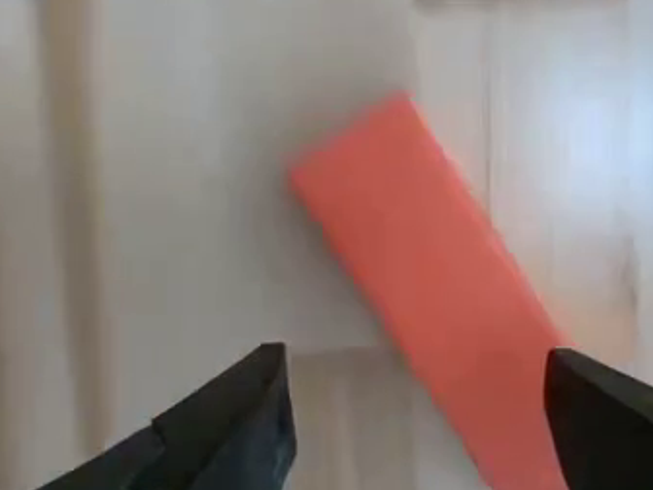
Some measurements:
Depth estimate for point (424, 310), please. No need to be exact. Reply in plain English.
In this image, the depth of point (424, 310) is roughly 13 centimeters.
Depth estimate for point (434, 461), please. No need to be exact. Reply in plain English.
Point (434, 461) has a depth from the camera of 14 centimeters.
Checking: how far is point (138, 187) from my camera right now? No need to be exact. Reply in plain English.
The distance from the camera to point (138, 187) is 15 centimeters.
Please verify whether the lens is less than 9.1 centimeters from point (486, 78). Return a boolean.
False
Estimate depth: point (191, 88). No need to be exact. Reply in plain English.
Point (191, 88) has a depth from the camera of 15 centimeters.
